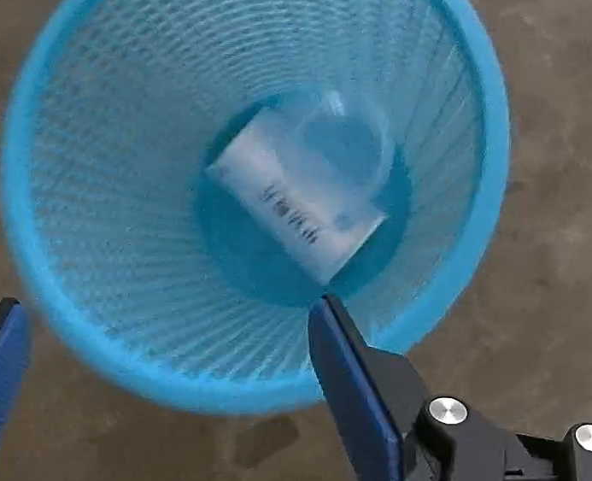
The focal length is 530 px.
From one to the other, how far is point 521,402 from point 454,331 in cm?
7.5

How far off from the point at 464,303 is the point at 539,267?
0.060 m

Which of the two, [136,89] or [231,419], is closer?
[136,89]

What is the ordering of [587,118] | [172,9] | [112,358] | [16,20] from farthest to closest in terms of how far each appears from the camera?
[16,20], [587,118], [172,9], [112,358]

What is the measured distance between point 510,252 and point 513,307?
0.038 m

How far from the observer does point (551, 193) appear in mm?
346

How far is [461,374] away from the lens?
0.348 meters

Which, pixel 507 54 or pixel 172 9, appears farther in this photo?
pixel 507 54

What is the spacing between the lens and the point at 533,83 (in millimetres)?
354

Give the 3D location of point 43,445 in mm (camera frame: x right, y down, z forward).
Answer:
(-214, 191, 405)

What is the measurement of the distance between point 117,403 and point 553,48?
17.40 inches

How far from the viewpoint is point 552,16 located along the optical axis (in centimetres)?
35.3

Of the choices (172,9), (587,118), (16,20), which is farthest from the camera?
(16,20)

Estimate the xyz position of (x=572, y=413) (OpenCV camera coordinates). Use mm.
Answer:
(206, 127, 329)

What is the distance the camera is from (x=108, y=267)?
25.5 cm

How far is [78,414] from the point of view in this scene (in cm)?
40.1

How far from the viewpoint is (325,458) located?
0.360m

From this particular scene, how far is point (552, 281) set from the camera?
0.341 m

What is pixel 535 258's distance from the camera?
0.345 metres

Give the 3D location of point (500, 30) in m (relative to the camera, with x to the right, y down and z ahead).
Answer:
(0.165, -0.152, 0.361)

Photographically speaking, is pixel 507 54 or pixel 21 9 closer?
pixel 507 54

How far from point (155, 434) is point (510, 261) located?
29.4 centimetres

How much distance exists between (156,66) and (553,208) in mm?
285
